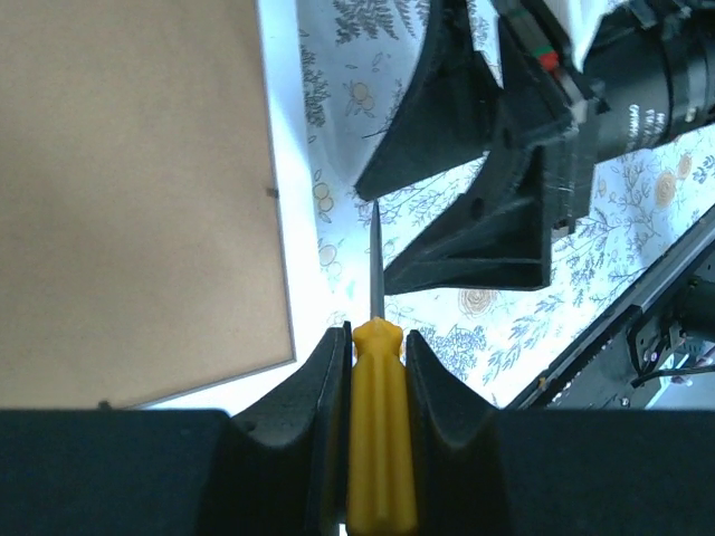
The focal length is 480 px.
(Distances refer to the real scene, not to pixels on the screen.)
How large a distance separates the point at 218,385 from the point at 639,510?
0.749 ft

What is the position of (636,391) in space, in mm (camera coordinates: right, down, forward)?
(294, 130, 485)

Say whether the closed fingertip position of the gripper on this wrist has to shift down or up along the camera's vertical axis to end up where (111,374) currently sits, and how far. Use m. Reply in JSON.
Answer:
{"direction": "down", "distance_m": 0.026}

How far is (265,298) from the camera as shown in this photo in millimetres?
245

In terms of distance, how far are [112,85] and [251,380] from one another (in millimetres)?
144

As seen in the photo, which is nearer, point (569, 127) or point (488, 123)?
point (569, 127)

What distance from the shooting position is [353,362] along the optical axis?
0.12m

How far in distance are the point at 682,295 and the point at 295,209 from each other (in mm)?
444

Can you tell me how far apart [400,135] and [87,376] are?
178 millimetres

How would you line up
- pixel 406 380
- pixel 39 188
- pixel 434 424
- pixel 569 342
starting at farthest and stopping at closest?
pixel 569 342 → pixel 39 188 → pixel 406 380 → pixel 434 424

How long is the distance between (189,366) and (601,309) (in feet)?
1.21

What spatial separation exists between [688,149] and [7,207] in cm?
55.5

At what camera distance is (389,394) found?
0.11m

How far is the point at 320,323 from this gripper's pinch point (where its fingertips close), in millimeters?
136

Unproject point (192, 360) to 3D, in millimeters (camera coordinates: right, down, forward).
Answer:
(-77, 43, 230)

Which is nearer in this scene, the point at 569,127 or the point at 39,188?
the point at 569,127

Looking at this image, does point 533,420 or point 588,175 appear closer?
point 533,420

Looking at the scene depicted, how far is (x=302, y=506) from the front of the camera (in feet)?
0.20

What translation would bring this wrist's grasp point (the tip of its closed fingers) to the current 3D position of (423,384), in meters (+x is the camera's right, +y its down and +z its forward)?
(0.006, 0.003, -0.054)

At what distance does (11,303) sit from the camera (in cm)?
19.1

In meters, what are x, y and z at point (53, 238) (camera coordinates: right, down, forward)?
(-0.119, -0.012, 0.194)

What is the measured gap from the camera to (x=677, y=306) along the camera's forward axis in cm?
48.6

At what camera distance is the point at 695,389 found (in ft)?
1.86

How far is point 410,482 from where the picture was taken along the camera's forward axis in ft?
0.28

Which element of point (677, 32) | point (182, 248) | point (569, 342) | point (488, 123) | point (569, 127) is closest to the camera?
point (569, 127)

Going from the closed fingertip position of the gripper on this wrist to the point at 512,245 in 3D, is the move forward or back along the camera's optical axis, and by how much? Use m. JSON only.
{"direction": "forward", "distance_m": 0.053}

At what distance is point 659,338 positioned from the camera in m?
0.48
